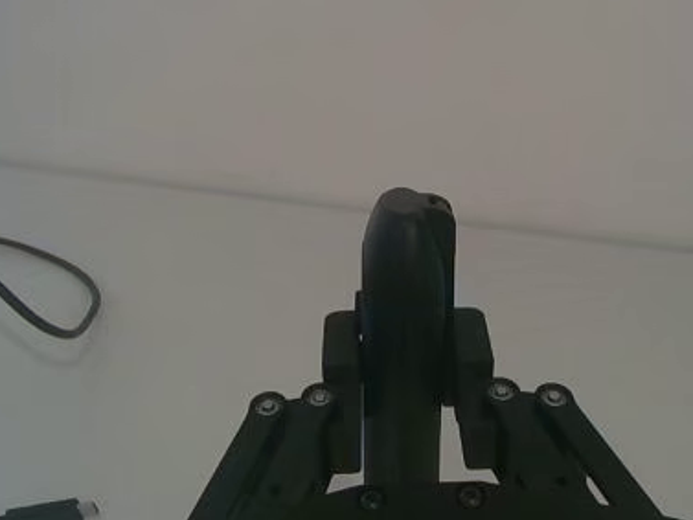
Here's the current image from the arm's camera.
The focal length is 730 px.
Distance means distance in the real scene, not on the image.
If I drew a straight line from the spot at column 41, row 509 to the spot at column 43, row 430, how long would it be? 5cm.
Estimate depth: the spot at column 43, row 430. 36cm.
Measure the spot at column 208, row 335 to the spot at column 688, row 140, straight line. 35cm.
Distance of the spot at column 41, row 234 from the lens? 51cm.
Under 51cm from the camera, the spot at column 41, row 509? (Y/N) Y.
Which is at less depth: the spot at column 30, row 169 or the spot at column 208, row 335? The spot at column 208, row 335.
